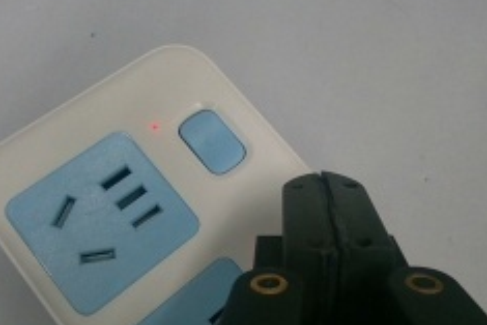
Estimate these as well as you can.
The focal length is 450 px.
Looking at the outermost blue socket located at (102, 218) and the small blue switch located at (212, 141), which would be longer if you measured them in real life?
the outermost blue socket

To get to the small blue switch, must the outermost blue socket move right or left in the picture?
right

With the outermost blue socket as the fixed target, is the small blue switch moved down or up in the image?
down

